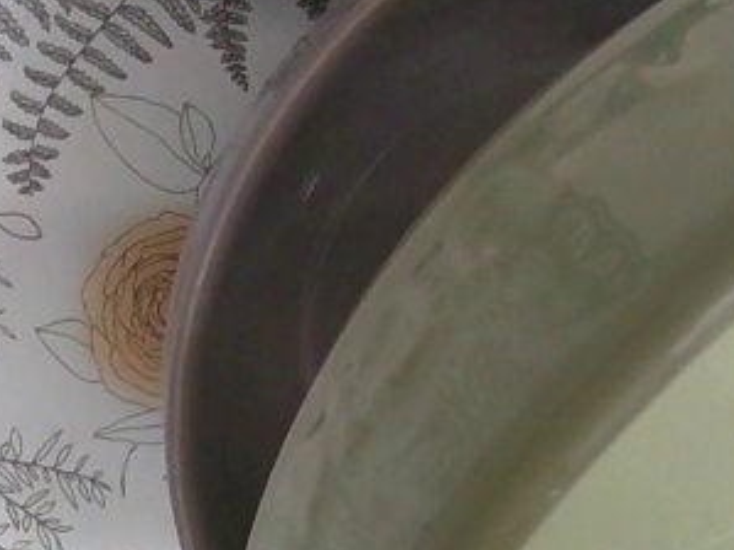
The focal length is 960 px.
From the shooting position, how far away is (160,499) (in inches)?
7.72

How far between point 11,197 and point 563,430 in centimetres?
14.6

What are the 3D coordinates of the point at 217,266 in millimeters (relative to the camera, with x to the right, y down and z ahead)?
(-19, -1, 121)

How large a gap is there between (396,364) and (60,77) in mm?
126

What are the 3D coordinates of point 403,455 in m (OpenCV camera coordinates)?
(0.002, 0.012, 0.063)

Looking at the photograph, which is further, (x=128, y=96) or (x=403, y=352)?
(x=128, y=96)

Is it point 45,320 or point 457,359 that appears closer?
point 457,359

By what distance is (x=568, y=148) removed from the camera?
0.224ft

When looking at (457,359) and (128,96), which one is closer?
(457,359)

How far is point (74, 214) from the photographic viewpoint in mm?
179

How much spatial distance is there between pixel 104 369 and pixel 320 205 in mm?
77

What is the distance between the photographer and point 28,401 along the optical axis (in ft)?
0.604

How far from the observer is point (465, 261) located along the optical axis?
0.069 m

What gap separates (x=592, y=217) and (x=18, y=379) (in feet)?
0.488

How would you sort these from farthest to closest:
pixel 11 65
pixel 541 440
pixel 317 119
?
pixel 11 65, pixel 317 119, pixel 541 440

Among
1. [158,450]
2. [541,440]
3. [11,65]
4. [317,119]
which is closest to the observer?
[541,440]

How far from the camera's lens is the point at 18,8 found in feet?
0.553

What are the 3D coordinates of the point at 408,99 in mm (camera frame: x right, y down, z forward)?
(5, -24, 133)

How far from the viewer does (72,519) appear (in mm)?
192

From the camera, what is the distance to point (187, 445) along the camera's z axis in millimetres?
127

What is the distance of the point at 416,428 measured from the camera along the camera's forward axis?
0.063 metres
